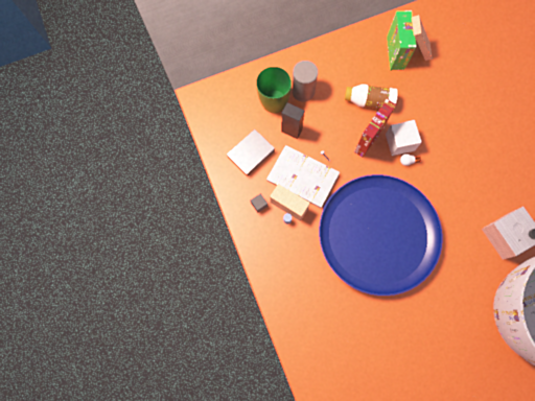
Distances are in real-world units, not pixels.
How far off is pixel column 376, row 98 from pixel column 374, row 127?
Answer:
Approx. 12 centimeters.
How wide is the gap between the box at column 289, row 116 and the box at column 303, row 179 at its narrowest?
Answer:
Approx. 3 centimeters.
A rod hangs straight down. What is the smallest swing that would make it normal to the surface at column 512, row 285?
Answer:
Approx. 86°.
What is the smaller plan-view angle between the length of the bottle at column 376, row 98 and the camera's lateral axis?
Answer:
Approx. 9°.
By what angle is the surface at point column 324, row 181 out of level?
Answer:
Approx. 0°.
